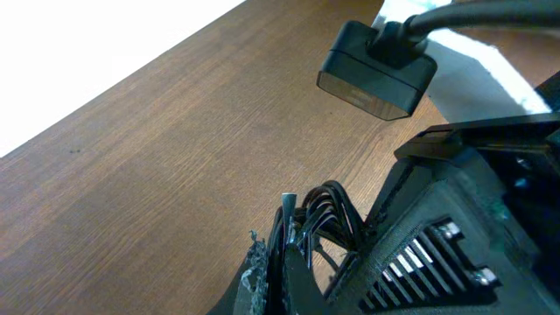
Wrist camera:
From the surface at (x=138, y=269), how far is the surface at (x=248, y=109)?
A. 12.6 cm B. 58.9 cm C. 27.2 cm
C.
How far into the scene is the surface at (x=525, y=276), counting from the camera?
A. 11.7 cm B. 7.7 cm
B.
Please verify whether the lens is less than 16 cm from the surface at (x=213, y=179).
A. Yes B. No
B.
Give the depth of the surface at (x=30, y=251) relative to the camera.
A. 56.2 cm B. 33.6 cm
B.
